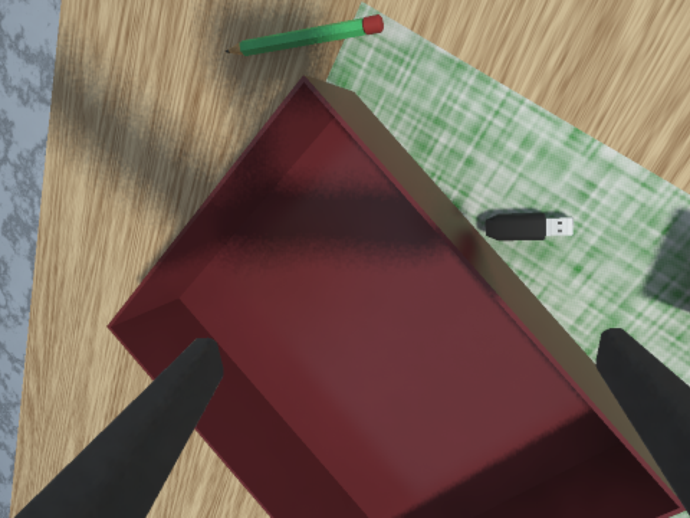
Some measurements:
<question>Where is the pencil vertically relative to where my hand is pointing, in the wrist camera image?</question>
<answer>up: 0.08 meters</answer>
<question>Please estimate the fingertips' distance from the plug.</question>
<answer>0.11 meters</answer>
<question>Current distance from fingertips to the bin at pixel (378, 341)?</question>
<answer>0.13 meters</answer>
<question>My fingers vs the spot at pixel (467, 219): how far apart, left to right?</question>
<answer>right: 0.03 meters</answer>
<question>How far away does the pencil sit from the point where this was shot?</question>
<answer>0.21 meters</answer>
